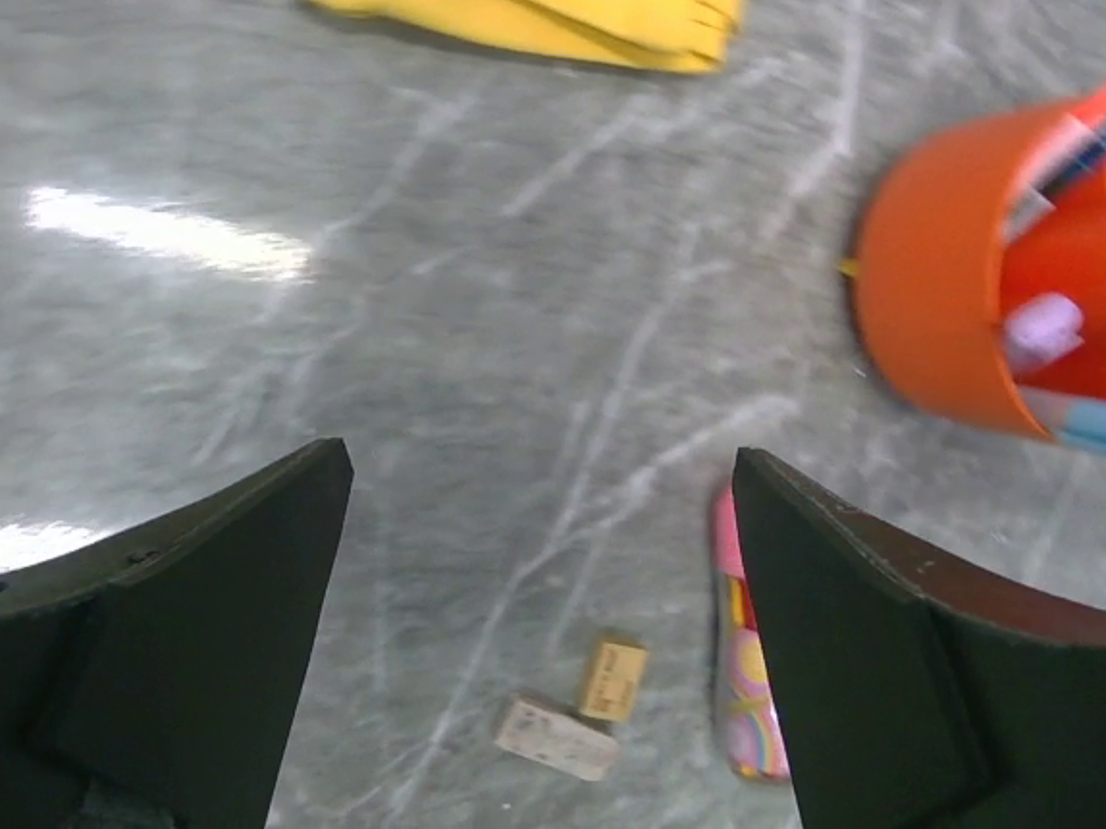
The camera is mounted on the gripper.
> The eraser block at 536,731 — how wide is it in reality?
roughly 2.2 centimeters
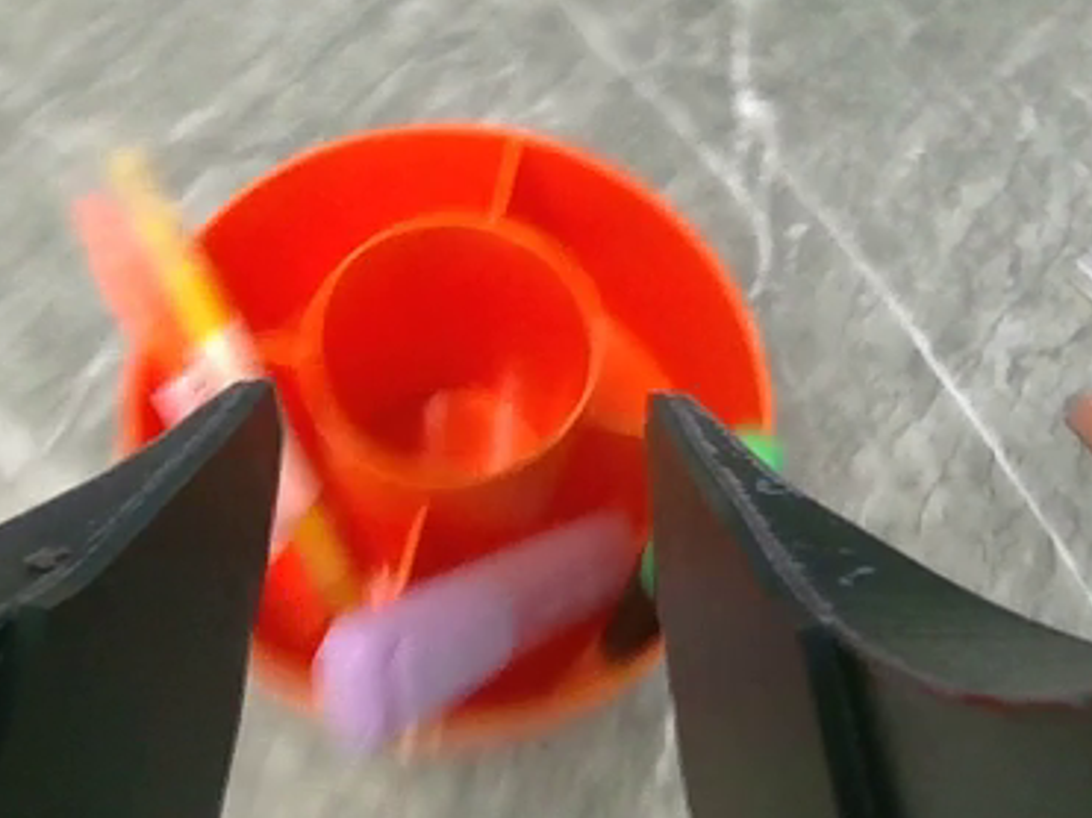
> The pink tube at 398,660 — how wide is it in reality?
roughly 2.2 centimeters
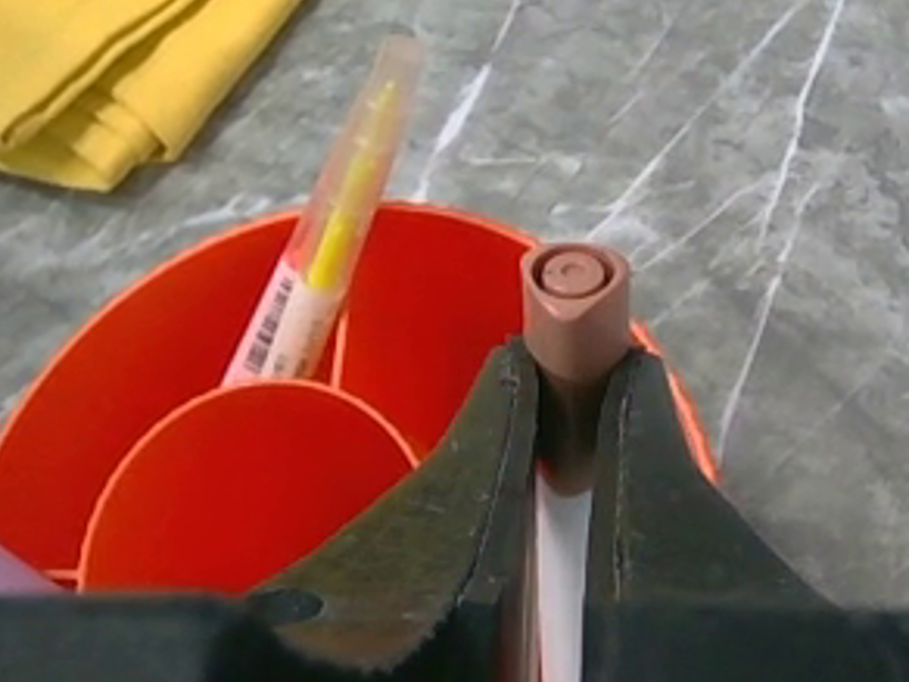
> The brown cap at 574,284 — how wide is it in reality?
roughly 1.2 centimeters
